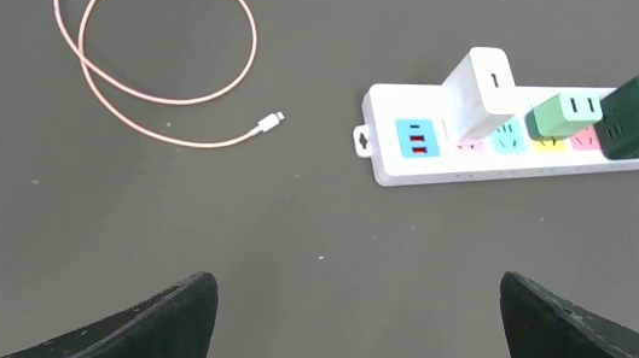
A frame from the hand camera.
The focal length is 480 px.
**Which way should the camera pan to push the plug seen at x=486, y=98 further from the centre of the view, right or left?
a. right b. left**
b.

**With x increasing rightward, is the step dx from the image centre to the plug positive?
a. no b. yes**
b.

